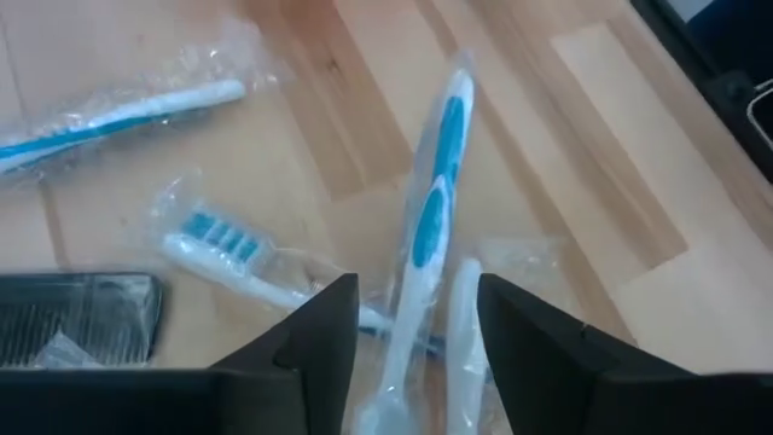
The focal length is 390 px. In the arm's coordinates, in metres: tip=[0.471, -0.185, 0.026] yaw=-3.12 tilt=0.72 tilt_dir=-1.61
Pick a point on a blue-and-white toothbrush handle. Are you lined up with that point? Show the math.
Blue-and-white toothbrush handle: pixel (405, 364)
Where the gripper would land, going straight down: (418, 300)
Error right in the picture ~ -0.004 m
Error up in the picture ~ -0.019 m
Picture right, in the arm's axes = (cos(yaw), sin(yaw)) = (cos(-3.12), sin(-3.12)) = (-1.000, -0.022)
Picture up, in the arm's axes = (-sin(yaw), cos(yaw)) = (0.022, -1.000)
Move = error right * picture right + error up * picture up = -0.004 * (-1.000, -0.022) + (-0.019) * (0.022, -1.000) = (0.004, 0.019) m
New position = tip + move = (0.471, -0.185) + (0.004, 0.019) = (0.475, -0.166) m
Distance to move = sqrt(0.004**2 + 0.019**2) = 0.019 m
Lined up (within 0.02 m)? 0.019 < 0.02, so yes
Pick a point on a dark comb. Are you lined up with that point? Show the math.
Dark comb: pixel (73, 317)
Where the gripper would land, going straight down: (418, 300)
Error right in the picture ~ -0.113 m
Error up in the picture ~ -0.005 m
Picture right, in the arm's axes = (cos(yaw), sin(yaw)) = (cos(-3.12), sin(-3.12)) = (-1.000, -0.022)
Picture up, in the arm's axes = (-sin(yaw), cos(yaw)) = (0.022, -1.000)
Move = error right * picture right + error up * picture up = -0.113 * (-1.000, -0.022) + (-0.005) * (0.022, -1.000) = (0.113, 0.007) m
New position = tip + move = (0.471, -0.185) + (0.113, 0.007) = (0.584, -0.178) m
Distance to move = sqrt(0.113**2 + 0.007**2) = 0.113 m
Lined up (within 0.02 m)? 0.113 >= 0.02, so no
